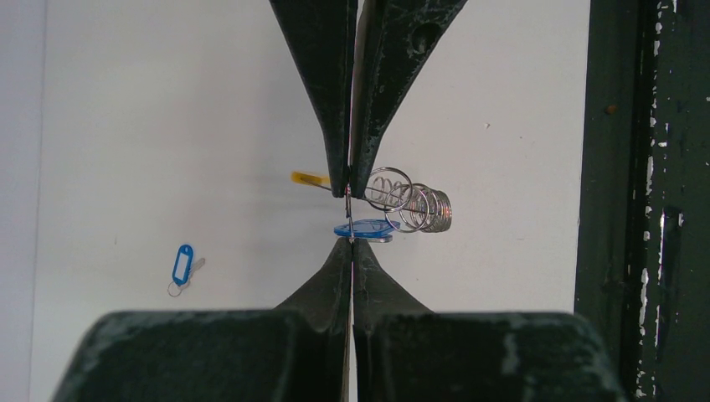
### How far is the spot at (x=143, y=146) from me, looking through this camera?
roughly 0.453 meters

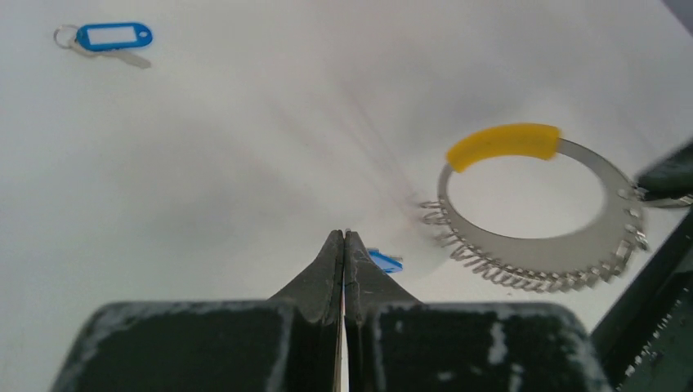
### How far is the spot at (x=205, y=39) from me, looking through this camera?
roughly 0.289 meters

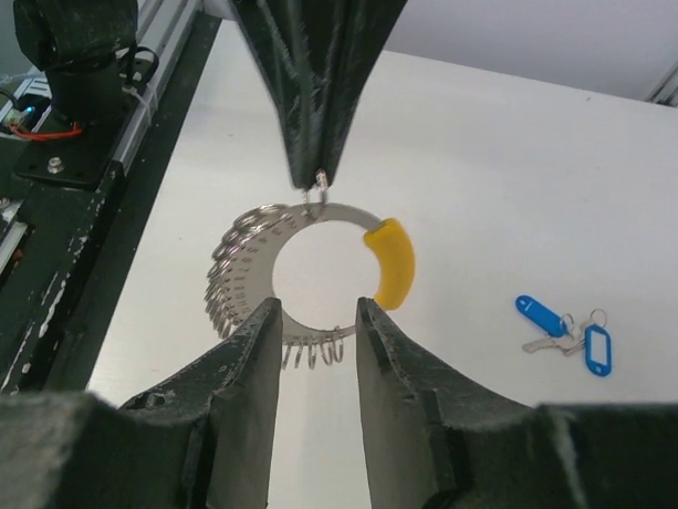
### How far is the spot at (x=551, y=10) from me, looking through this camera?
roughly 0.673 meters

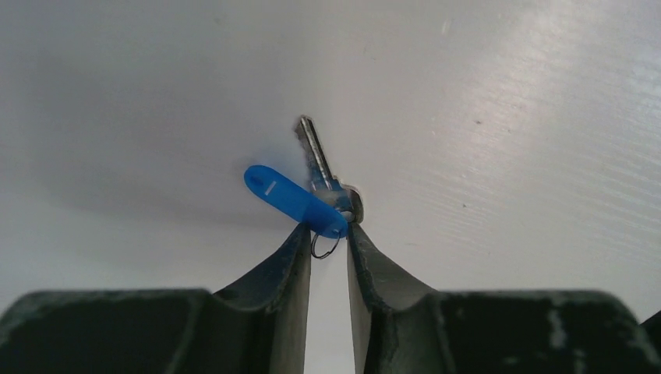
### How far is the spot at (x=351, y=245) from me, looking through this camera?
roughly 0.122 meters

